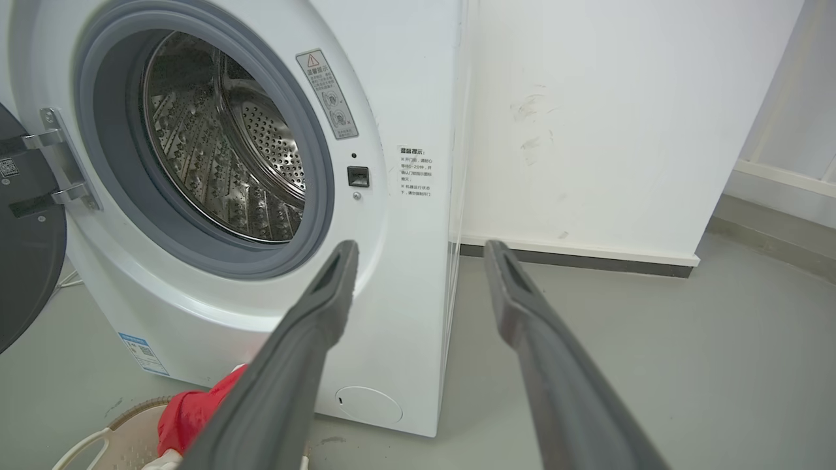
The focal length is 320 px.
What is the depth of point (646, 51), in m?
0.684
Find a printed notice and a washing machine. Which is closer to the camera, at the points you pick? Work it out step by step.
Printed notice: at (416, 164), depth ≈ 30.2 cm
Washing machine: at (236, 129), depth ≈ 78.1 cm
Compare the depths: 30.2 < 78.1
Closer: printed notice
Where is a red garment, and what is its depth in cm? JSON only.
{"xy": [192, 405], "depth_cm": 46.0}
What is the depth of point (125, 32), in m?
0.313
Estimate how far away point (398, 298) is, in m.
0.391
